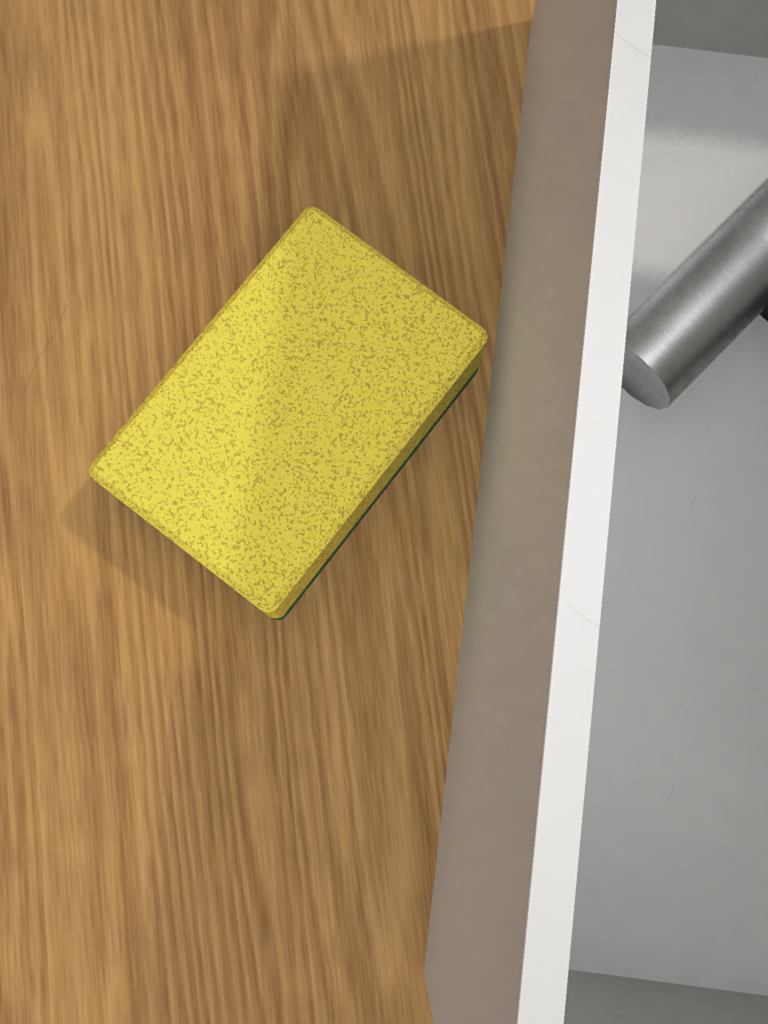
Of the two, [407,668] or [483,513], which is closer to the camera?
[483,513]

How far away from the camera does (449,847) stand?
263 mm

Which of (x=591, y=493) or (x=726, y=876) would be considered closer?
(x=591, y=493)

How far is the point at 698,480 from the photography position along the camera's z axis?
12.47 inches

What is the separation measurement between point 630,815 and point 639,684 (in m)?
0.037

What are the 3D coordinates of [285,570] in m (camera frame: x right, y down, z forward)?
(-0.027, 0.016, 0.282)

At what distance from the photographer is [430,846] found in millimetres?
301

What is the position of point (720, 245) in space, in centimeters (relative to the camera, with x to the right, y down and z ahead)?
(9.8, -7.8, 30.5)

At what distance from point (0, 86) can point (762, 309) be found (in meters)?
0.253

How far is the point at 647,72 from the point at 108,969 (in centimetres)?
26.6

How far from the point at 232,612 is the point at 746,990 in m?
0.181

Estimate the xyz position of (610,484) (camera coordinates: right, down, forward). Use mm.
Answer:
(32, -4, 146)

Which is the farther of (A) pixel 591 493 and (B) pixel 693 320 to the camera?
(B) pixel 693 320

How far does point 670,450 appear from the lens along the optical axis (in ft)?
1.045

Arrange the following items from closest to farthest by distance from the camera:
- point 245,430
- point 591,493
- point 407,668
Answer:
1. point 591,493
2. point 245,430
3. point 407,668

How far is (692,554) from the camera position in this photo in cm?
31.3

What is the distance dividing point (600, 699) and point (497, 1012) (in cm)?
16.2

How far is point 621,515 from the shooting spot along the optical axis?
0.315 metres

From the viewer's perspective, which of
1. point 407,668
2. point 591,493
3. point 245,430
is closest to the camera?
point 591,493

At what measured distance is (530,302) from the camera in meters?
0.233

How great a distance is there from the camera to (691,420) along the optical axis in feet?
1.050

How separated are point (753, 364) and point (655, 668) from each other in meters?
0.099

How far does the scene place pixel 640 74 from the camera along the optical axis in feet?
0.514
